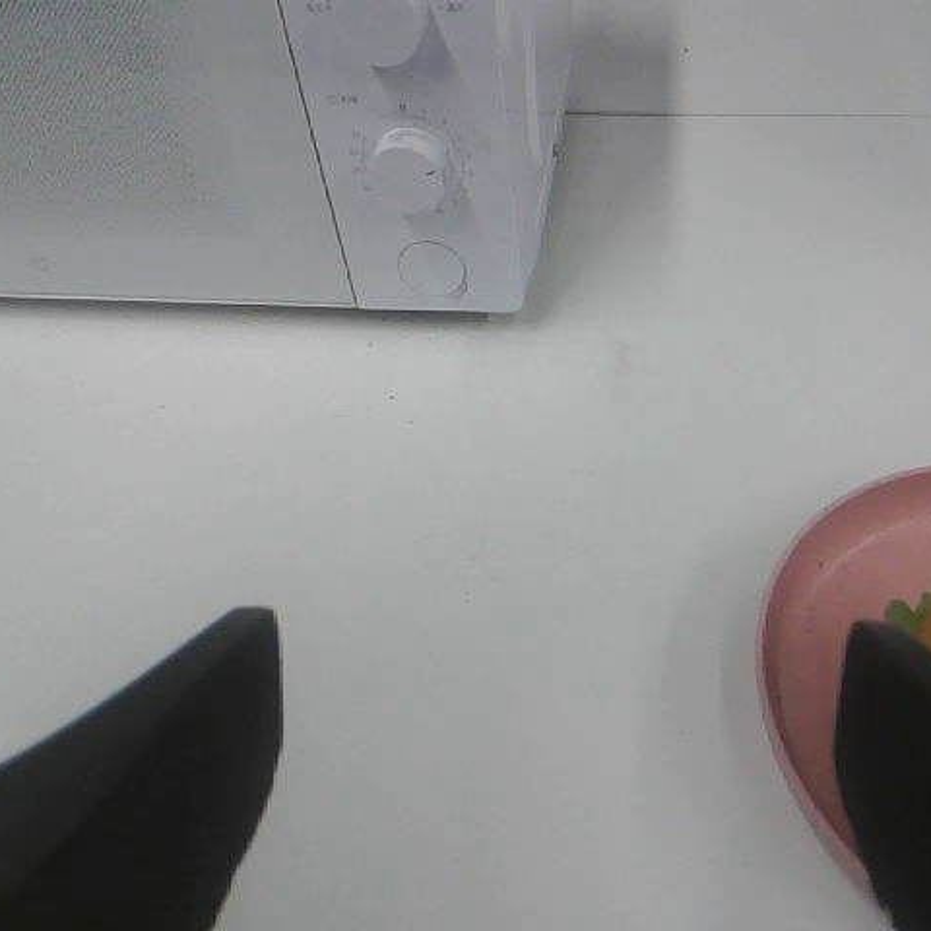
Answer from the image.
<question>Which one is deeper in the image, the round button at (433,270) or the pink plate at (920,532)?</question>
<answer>The round button.</answer>
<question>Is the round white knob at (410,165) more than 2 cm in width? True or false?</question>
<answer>True.</answer>
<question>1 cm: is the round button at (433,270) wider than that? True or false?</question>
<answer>True.</answer>
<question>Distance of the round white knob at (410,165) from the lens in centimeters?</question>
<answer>43.9 cm.</answer>
